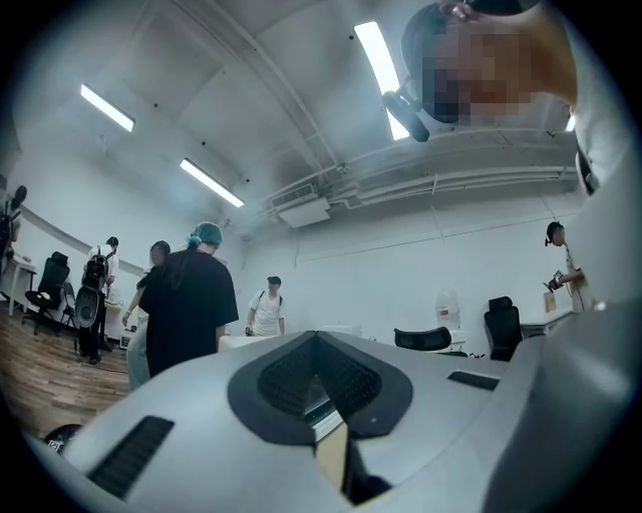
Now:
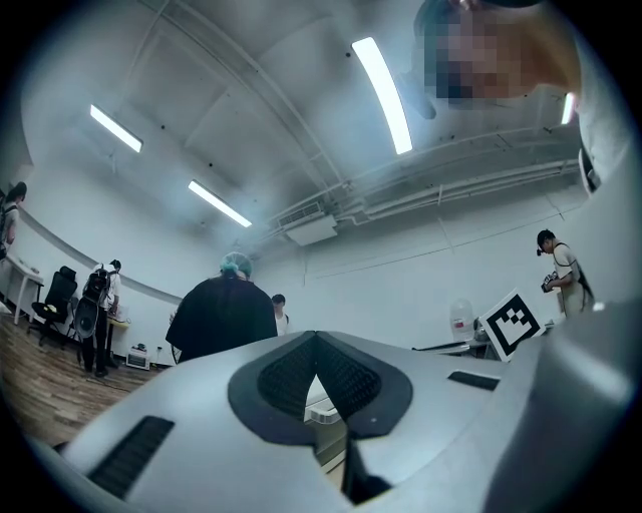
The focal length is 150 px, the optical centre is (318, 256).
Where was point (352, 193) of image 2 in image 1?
[346, 177]
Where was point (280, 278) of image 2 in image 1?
[271, 259]
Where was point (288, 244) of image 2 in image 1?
[280, 226]
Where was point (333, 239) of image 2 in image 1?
[326, 223]
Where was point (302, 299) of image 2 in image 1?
[295, 281]
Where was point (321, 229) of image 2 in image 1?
[314, 212]
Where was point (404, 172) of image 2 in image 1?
[400, 159]
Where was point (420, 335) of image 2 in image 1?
[406, 319]
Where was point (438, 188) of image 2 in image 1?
[433, 178]
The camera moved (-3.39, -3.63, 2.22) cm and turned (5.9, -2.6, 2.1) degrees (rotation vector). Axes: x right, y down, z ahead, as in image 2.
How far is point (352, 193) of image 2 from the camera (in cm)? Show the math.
In image 1: (346, 177)
Lens distortion: small
Corrected for the turn = (346, 177) rotated by (-5.9, 2.6, -2.1) degrees = (349, 194)
Disparity in x = 349 - 352 = -3 px, too small to triangulate
Estimated depth ≈ 257.6 cm
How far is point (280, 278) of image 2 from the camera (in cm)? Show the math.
In image 1: (271, 259)
Lens distortion: small
Corrected for the turn = (271, 259) rotated by (-5.9, 2.6, -2.1) degrees = (278, 276)
Disparity in x = 278 - 280 = -2 px, too small to triangulate
Estimated depth ≈ 354.1 cm
